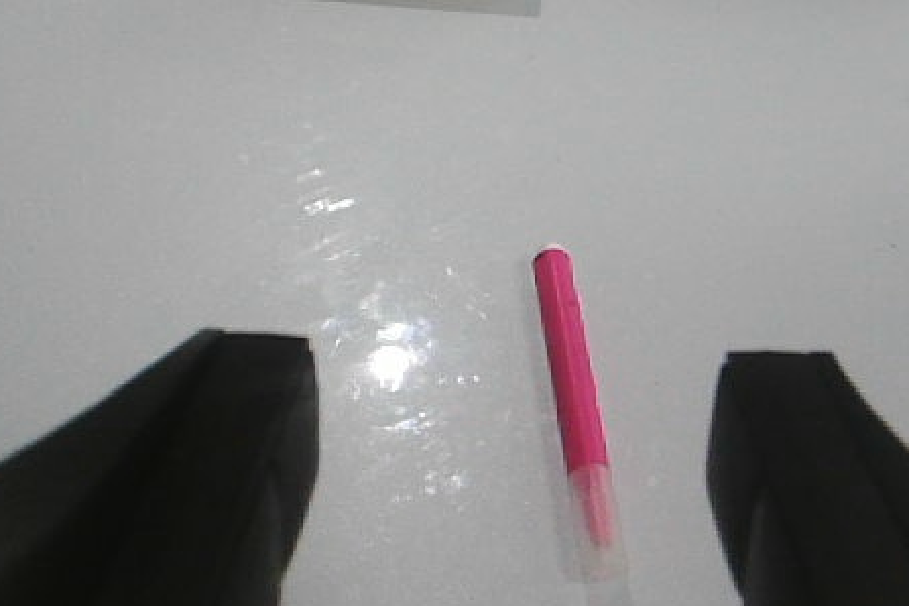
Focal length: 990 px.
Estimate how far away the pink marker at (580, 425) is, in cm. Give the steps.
Real size ≈ 12.7 cm
Opposite edges: (552, 246), (605, 578)
Apparent size = sqrt((605 - 552)^2 + (578 - 246)^2) = 336 px
Distance = focal length * real size / apparent size = 990 * 12.7 / 336 = 37.4 cm
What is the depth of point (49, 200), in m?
0.432
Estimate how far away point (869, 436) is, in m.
0.095
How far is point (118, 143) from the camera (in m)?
0.454
